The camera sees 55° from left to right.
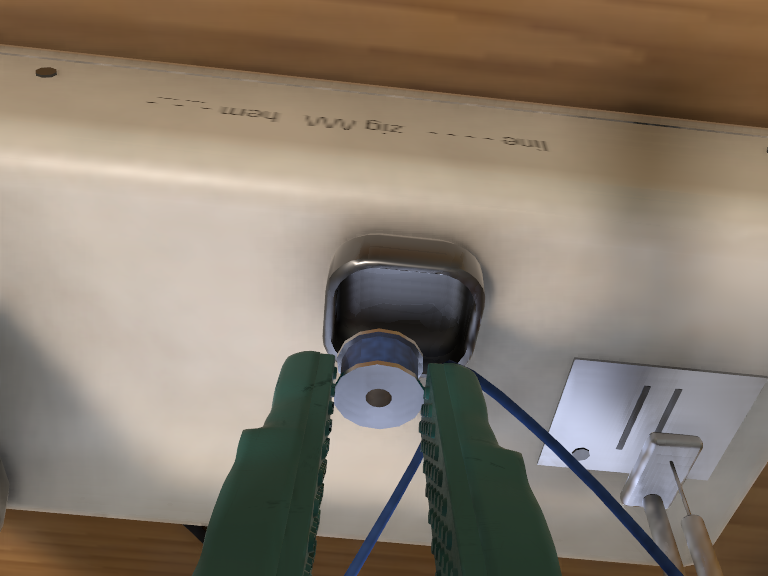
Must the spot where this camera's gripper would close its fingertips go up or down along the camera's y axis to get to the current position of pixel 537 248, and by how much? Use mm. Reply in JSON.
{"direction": "up", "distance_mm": 34}

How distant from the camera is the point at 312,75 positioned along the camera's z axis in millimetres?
244

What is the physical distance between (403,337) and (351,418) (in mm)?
22

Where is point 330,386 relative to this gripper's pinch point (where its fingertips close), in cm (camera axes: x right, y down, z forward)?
(-1.0, -0.4, -1.9)

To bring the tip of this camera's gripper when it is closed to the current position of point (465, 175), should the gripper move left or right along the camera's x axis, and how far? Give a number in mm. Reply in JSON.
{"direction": "right", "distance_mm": 23}

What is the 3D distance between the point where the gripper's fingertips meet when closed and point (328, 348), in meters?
0.04

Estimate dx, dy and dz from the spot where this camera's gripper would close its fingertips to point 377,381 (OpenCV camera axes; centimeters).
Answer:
(0.0, -0.3, -0.7)

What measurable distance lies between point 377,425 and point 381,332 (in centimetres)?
2.2

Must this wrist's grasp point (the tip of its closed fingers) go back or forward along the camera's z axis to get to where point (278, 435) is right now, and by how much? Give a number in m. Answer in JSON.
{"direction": "back", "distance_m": 0.042}

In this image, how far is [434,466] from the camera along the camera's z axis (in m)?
0.13

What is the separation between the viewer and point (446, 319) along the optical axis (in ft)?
0.69

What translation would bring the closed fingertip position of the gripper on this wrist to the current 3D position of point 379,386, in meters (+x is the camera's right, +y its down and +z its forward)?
(0.000, -0.002, -0.007)

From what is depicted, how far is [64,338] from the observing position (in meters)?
0.23

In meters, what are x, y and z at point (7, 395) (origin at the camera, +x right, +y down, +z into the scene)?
(-0.124, 0.036, 0.242)

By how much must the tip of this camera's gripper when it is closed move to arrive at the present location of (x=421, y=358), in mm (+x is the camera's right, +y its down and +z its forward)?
(10, -7, 3)

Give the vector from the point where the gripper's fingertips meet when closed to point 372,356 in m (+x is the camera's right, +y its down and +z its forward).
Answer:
(-0.001, -0.009, -0.006)

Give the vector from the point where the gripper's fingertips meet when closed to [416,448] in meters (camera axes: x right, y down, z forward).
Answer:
(0.012, 0.032, 0.085)

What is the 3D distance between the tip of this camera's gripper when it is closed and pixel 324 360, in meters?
0.02

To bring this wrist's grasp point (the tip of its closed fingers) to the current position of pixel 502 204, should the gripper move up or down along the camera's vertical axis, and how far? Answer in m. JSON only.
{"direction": "up", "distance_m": 0.046}

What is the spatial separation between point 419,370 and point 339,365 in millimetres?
19
